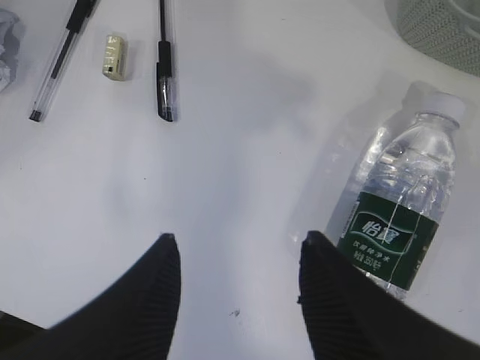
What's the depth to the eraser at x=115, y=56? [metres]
approx. 0.298 m
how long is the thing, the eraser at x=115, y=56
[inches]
approx. 1.4 in
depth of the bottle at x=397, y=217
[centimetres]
approx. 26.2 cm
